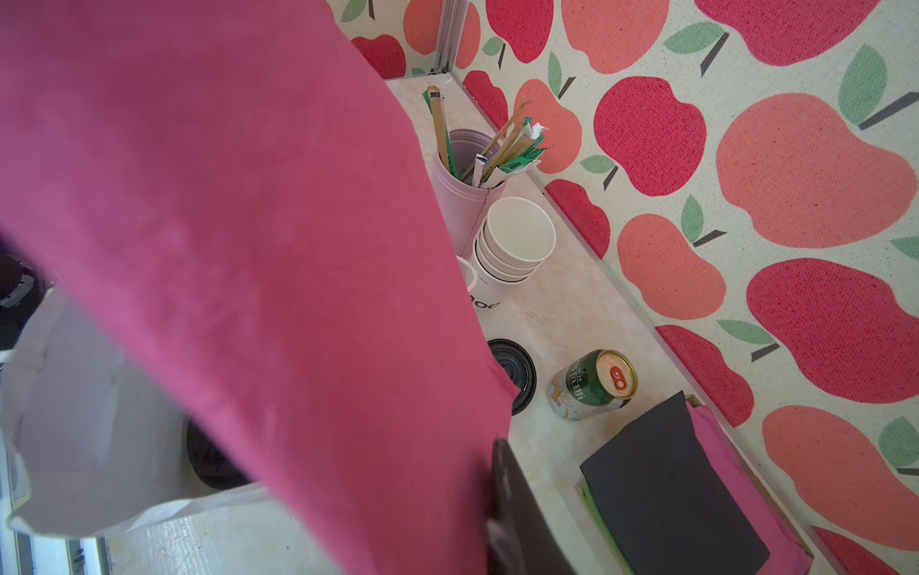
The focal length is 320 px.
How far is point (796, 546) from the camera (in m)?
0.397
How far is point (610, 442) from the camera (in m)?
0.382
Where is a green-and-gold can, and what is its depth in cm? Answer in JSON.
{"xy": [595, 386], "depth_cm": 36.8}
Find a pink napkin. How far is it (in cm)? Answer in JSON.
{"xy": [783, 557], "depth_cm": 38.9}
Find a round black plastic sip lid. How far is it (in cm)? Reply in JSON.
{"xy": [512, 356], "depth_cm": 40.9}
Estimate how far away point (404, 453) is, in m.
0.066
